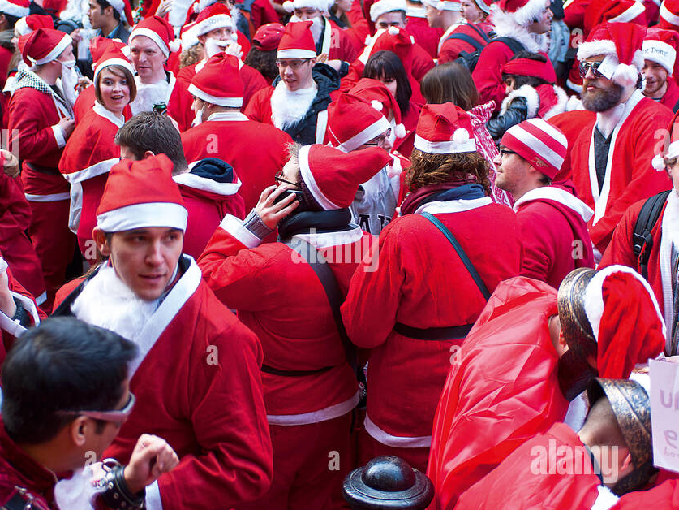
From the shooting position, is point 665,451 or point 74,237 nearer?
point 665,451

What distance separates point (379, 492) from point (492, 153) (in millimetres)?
2976

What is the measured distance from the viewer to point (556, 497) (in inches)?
87.2

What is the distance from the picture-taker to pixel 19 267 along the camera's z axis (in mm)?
5538

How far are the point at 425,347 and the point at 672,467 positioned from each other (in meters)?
1.73

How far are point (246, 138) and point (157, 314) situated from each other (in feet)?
10.5

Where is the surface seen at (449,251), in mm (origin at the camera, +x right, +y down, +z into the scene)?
(445, -14, 3716)

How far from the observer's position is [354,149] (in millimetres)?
4291

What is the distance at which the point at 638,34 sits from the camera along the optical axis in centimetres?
626

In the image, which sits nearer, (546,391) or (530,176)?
(546,391)

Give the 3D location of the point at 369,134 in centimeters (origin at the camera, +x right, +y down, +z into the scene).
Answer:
(14, -56, 427)

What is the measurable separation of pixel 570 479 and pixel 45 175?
5.31 metres

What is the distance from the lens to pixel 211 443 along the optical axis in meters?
2.68

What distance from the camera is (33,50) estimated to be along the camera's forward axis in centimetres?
696

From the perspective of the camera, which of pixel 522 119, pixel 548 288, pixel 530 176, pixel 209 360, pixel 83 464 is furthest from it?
pixel 522 119

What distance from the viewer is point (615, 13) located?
9.31 meters

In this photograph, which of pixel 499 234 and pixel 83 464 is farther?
pixel 499 234

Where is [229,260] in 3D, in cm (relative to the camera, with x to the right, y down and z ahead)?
(-43, 2, 357)

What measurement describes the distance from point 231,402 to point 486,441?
786 millimetres

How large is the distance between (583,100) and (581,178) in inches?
20.5

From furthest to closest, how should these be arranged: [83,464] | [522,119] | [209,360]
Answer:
[522,119] → [209,360] → [83,464]

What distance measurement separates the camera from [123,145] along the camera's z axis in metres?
4.61

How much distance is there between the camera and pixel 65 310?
2806mm
